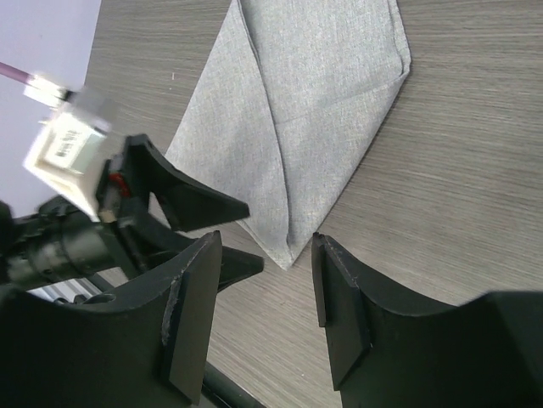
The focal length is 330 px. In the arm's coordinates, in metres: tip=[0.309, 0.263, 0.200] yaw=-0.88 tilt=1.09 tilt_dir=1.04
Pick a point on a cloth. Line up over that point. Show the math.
Cloth: pixel (299, 85)
Going straight down, the gripper lands at: (380, 243)
Error right in the image ≈ -0.078 m
Error up in the image ≈ 0.167 m
Image right, in the arm's axes = (cos(yaw), sin(yaw)) = (cos(-0.88), sin(-0.88)) = (0.637, -0.771)
Image up, in the arm's axes = (-sin(yaw), cos(yaw)) = (0.771, 0.637)
Move = error right × image right + error up × image up = -0.078 × (0.637, -0.771) + 0.167 × (0.771, 0.637) = (0.079, 0.167) m
New position = tip + move = (0.309, 0.263) + (0.079, 0.167) = (0.388, 0.430) m
Length of the move = √(0.079² + 0.167²) = 0.185 m
Lined up before the move (within 0.02 m)? 0.185 ≥ 0.02, so no
